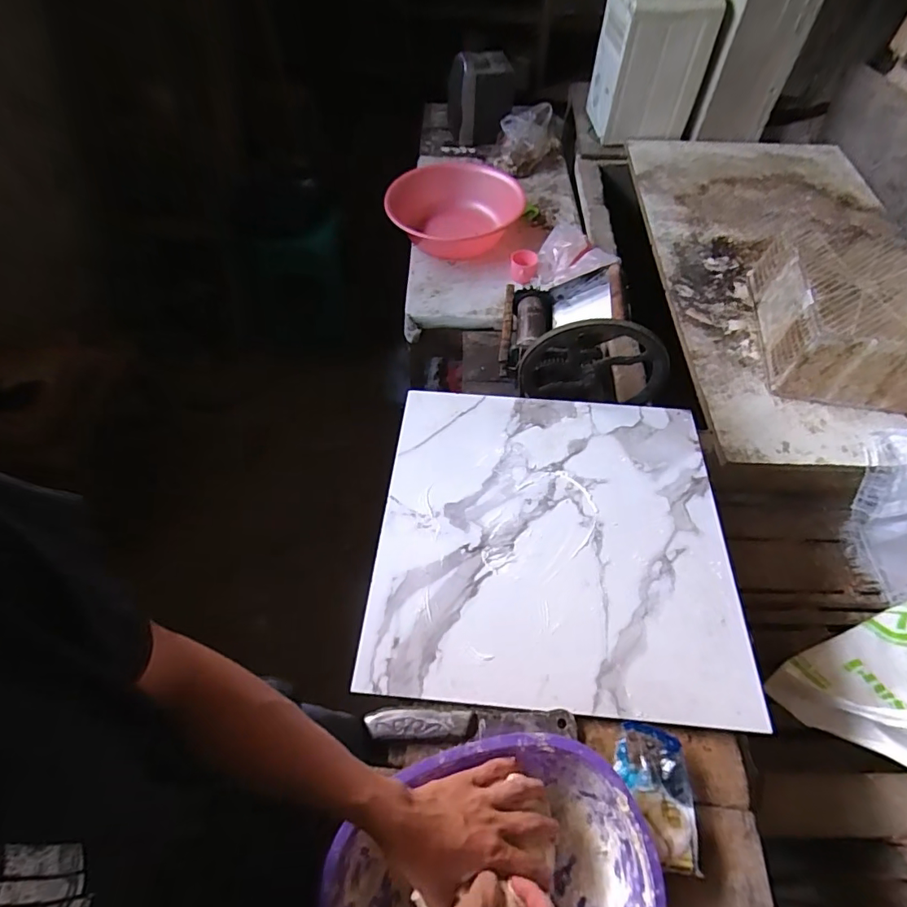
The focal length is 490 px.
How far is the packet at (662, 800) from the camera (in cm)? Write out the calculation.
Opposite edges: (640, 723), (674, 872)
Real span ≈ 16.5 cm
Apparent span = √((674 - 640)² + (872 - 723)²) = 153 px
Distance from the camera = focal length · real span / apparent span = 490 · 16.5 / 153 = 52.8 cm
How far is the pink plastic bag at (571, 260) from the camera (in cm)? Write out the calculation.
Opposite edges: (534, 285), (613, 254)
Real span ≈ 25.8 cm
Apparent span = √((613 - 534)² + (285 - 254)²) = 85 px
Distance from the camera = focal length · real span / apparent span = 490 · 25.8 / 85 = 148.7 cm
